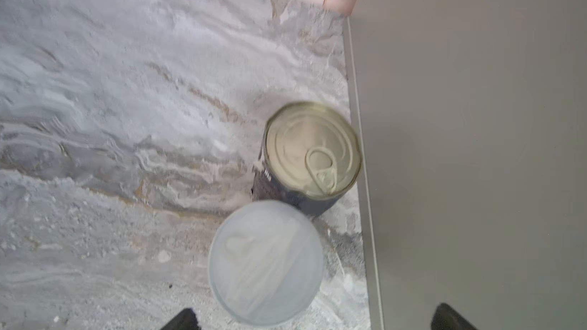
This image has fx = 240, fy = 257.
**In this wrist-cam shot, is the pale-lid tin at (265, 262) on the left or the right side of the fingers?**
left

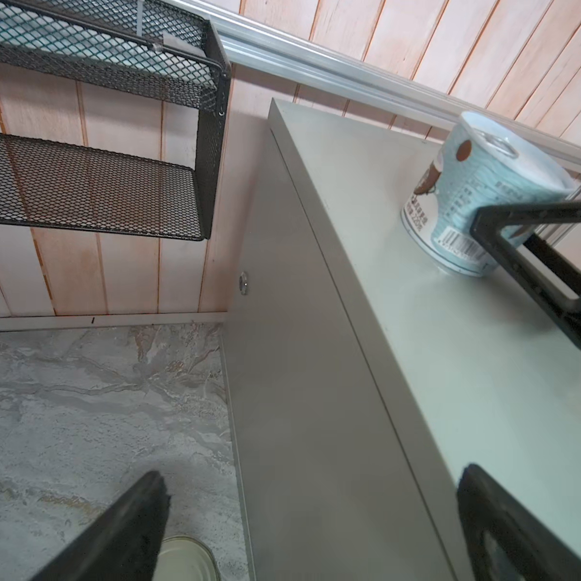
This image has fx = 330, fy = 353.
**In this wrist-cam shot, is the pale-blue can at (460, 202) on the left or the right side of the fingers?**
right

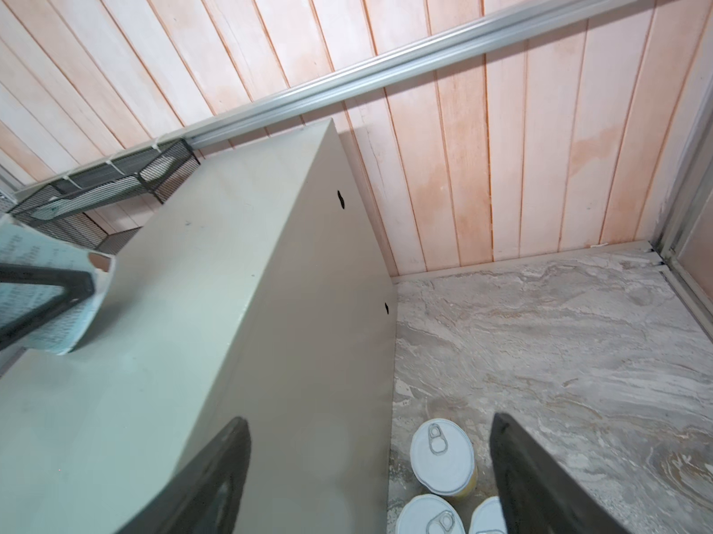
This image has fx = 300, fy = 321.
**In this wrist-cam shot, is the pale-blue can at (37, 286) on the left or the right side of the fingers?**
left

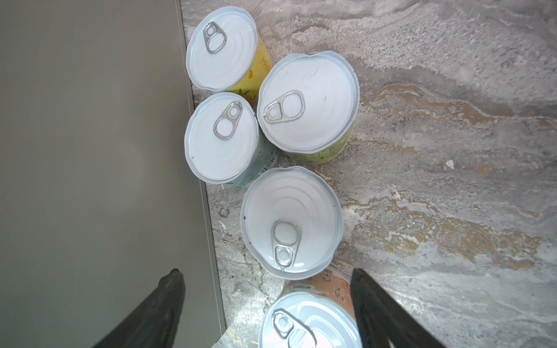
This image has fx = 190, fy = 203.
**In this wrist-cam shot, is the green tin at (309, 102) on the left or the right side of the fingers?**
right

